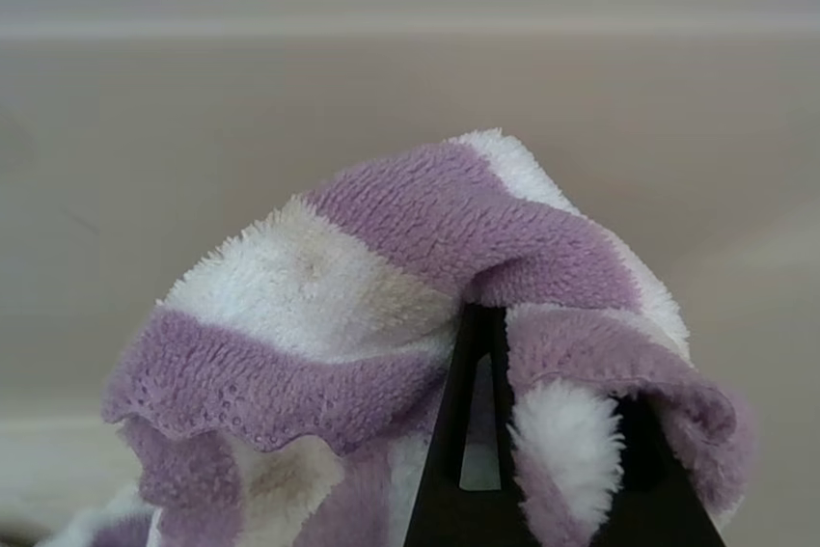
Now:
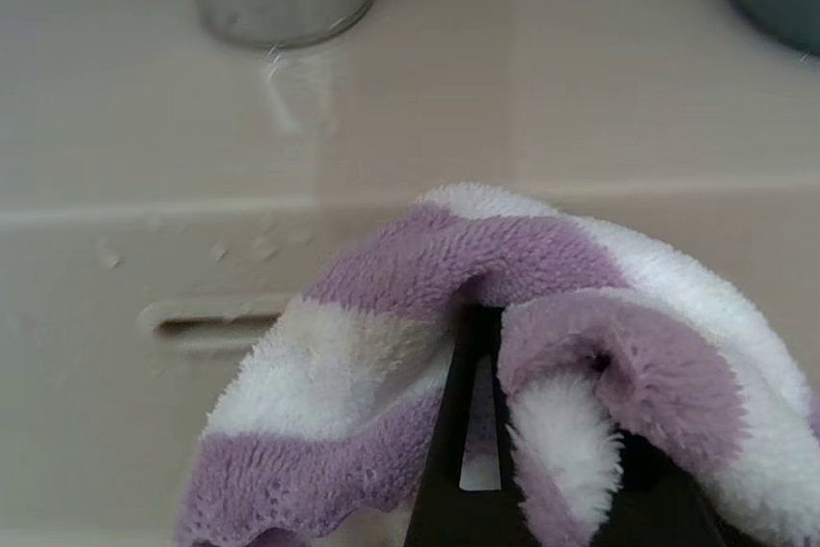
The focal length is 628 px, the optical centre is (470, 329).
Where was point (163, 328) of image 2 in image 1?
out of view
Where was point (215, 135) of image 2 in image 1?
out of view
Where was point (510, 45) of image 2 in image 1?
out of view
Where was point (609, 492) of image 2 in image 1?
on the gripper
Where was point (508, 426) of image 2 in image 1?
on the gripper
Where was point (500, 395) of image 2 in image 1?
on the gripper
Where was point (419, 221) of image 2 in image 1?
moved
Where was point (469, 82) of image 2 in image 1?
out of view
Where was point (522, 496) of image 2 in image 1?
on the gripper
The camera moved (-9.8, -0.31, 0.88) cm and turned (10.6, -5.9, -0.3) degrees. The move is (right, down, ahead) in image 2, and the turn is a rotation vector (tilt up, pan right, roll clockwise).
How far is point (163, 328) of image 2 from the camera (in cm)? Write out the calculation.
In image 1: out of view, so can't triangulate
Estimated depth ≈ 16.3 cm
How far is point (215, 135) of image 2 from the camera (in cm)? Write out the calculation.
In image 1: out of view, so can't triangulate
Estimated depth ≈ 15.9 cm
